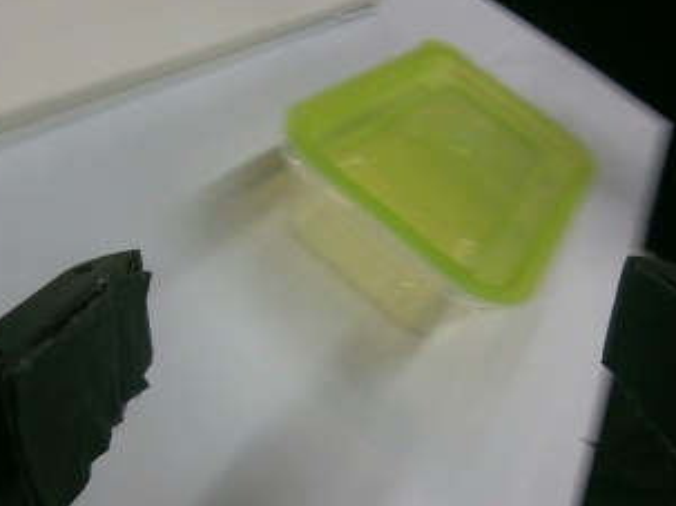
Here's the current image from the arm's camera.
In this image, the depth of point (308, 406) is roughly 166 millimetres.
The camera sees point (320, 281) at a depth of 200 millimetres.
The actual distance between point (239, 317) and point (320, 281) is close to 39 millimetres.
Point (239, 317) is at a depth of 177 millimetres.
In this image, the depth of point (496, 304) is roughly 166 millimetres.
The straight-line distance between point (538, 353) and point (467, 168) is 113 millimetres.
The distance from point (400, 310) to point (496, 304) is 49 millimetres.
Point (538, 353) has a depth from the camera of 219 millimetres.
